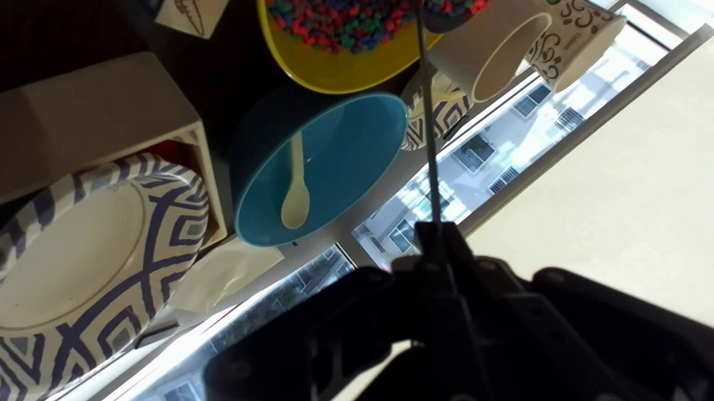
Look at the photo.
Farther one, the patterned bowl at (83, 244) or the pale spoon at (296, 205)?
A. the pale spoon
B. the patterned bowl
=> A
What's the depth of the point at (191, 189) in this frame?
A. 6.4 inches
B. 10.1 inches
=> B
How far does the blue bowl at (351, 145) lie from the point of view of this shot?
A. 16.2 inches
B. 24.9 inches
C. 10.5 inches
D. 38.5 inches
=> A
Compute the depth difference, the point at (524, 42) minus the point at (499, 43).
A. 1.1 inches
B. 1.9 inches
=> B
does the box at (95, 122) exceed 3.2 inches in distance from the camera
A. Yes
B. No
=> A
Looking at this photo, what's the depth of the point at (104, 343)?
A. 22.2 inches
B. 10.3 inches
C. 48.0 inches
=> B
